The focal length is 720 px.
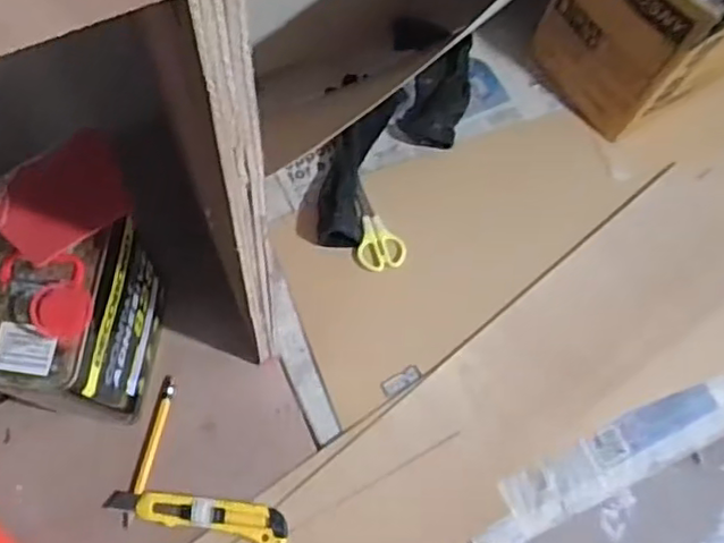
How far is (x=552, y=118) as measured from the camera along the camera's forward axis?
0.85 metres

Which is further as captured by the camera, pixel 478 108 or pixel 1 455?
pixel 478 108

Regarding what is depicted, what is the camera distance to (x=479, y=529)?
2.338 ft

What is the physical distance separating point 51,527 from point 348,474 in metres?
0.29

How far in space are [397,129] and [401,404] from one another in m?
0.32

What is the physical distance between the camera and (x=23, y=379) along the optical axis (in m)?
0.51

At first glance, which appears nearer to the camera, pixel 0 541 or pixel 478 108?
pixel 0 541

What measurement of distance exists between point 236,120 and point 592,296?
1.863ft

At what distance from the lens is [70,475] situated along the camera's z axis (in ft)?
2.29

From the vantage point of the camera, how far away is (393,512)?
71.7cm

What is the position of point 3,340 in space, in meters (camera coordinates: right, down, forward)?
(-0.259, 0.050, 0.504)

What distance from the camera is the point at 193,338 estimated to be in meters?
0.74

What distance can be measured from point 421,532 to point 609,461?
19.5cm

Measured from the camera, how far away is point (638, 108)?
776 millimetres

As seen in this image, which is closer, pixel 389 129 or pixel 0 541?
pixel 0 541

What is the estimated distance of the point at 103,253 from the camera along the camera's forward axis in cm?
53.3

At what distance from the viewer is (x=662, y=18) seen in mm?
684

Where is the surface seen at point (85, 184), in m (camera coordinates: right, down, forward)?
(-0.202, -0.064, 0.505)

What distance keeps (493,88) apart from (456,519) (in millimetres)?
486

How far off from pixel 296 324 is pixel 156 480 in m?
0.20

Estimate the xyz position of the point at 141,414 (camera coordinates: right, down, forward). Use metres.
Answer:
(-0.222, 0.142, 0.718)

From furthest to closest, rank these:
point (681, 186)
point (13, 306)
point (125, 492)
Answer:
point (681, 186) > point (125, 492) > point (13, 306)

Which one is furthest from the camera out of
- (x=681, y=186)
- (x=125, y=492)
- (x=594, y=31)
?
(x=681, y=186)
